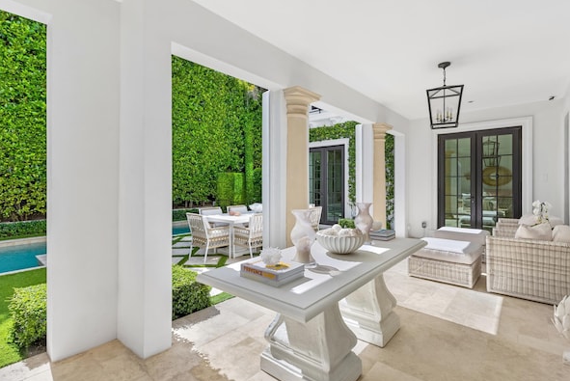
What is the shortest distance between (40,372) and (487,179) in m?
6.83

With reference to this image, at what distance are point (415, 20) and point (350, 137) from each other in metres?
4.88

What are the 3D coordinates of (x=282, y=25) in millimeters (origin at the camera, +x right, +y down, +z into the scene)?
(-25, -1508, 2694)

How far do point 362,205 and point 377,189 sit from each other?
10.8 ft

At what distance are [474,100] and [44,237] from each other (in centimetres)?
875

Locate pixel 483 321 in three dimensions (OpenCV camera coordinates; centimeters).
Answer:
(176, 116, 262)

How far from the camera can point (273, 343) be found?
6.33ft

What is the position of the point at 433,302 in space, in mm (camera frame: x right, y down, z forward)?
(1530, 1151, 3042)

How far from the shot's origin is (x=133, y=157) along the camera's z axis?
2.15 metres

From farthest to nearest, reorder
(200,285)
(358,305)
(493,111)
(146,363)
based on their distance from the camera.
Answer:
1. (493,111)
2. (200,285)
3. (358,305)
4. (146,363)

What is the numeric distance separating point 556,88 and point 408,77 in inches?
95.7

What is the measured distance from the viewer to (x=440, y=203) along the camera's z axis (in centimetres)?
628

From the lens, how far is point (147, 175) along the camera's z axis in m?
2.06

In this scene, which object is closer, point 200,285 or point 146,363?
point 146,363

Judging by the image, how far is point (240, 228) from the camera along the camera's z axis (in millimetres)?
4851

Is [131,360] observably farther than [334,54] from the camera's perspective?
No

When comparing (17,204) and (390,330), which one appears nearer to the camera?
(390,330)

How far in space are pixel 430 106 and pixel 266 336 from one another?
3.15 metres

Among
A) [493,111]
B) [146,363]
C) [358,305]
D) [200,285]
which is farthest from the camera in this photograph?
[493,111]

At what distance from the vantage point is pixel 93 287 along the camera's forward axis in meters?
2.20

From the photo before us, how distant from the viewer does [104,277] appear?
2.25m

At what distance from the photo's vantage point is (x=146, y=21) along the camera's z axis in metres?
2.04

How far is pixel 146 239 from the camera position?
206cm
